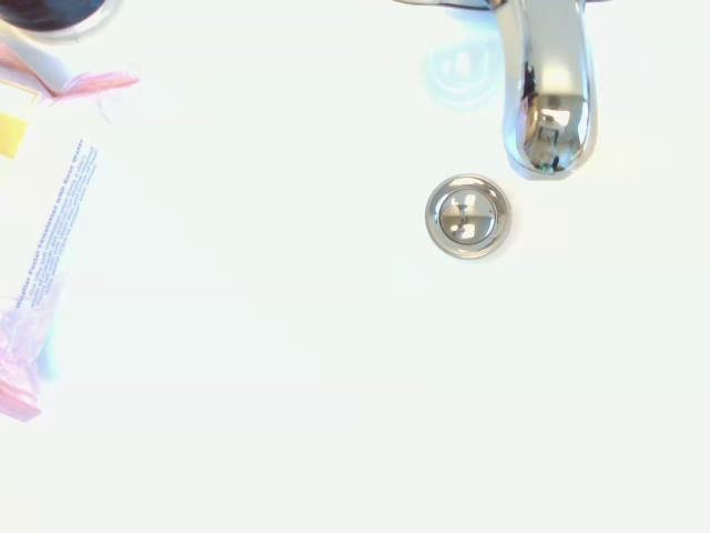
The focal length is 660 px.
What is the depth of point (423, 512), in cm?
47.0
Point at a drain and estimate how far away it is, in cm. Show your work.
Location: (469, 214)
Endpoints: (467, 176), (467, 258)
Size in pixels = 258 − 176 = 82 px
Physical size ≈ 6.2 cm
Depth = focal length × physical size / size in pixels = 660 × 6.2 / 82 = 49.9 cm
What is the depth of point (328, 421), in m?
0.486
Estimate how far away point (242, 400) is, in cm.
49.5
